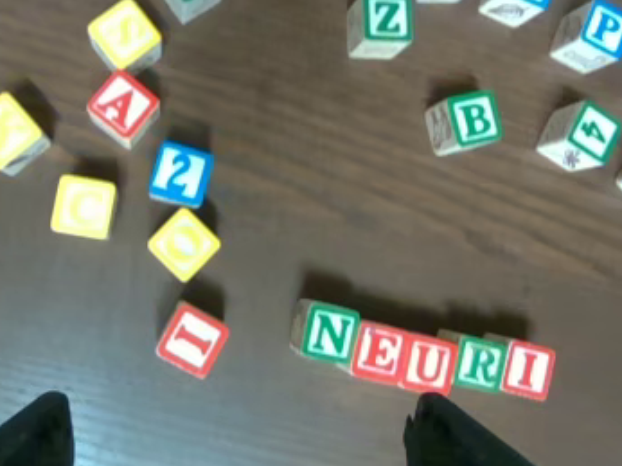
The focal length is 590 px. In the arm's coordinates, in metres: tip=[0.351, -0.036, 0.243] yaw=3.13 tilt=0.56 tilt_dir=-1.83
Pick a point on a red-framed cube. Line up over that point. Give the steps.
Red-framed cube: at (193, 337)
Spot straight below the gripper: (169, 317)
Error right in the picture ≈ 0.013 m
Error up in the picture ≈ -0.010 m
Picture right, in the arm's axes = (cos(yaw), sin(yaw)) = (cos(3.13), sin(3.13)) = (-1.000, 0.012)
Picture up, in the arm's axes = (-sin(yaw), cos(yaw)) = (-0.012, -1.000)
Move = error right × picture right + error up × picture up = 0.013 × (-1.000, 0.012) + (-0.010) × (-0.012, -1.000) = (-0.013, 0.010) m
Goal = tip + move = (0.351, -0.036) + (-0.013, 0.010) = (0.338, -0.026) m
Distance to move = √((-0.013)² + 0.010²) = 0.016 m
Lined up before moving (within 0.02 m)? 0.016 < 0.02, so yes
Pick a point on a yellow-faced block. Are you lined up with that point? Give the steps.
Yellow-faced block: at (182, 245)
Spot straight below the gripper: (169, 317)
Error right in the picture ≈ 0.006 m
Error up in the picture ≈ 0.039 m
Picture right, in the arm's axes = (cos(yaw), sin(yaw)) = (cos(3.13), sin(3.13)) = (-1.000, 0.012)
Picture up, in the arm's axes = (-sin(yaw), cos(yaw)) = (-0.012, -1.000)
Move = error right × picture right + error up × picture up = 0.006 × (-1.000, 0.012) + 0.039 × (-0.012, -1.000) = (-0.006, -0.039) m
Goal = tip + move = (0.351, -0.036) + (-0.006, -0.039) = (0.345, -0.075) m
Distance to move = √((-0.006)² + (-0.039)²) = 0.039 m
Lined up (within 0.02 m)? 0.039 ≥ 0.02, so no
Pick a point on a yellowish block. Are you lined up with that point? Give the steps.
Yellowish block: at (126, 38)
Spot straight below the gripper: (169, 317)
Error right in the picture ≈ -0.027 m
Error up in the picture ≈ 0.152 m
Picture right, in the arm's axes = (cos(yaw), sin(yaw)) = (cos(3.13), sin(3.13)) = (-1.000, 0.012)
Picture up, in the arm's axes = (-sin(yaw), cos(yaw)) = (-0.012, -1.000)
Move = error right × picture right + error up × picture up = -0.027 × (-1.000, 0.012) + 0.152 × (-0.012, -1.000) = (0.025, -0.152) m
Goal = tip + move = (0.351, -0.036) + (0.025, -0.152) = (0.376, -0.188) m
Distance to move = √(0.025² + (-0.152)²) = 0.154 m
Lined up (within 0.02 m)? 0.154 ≥ 0.02, so no
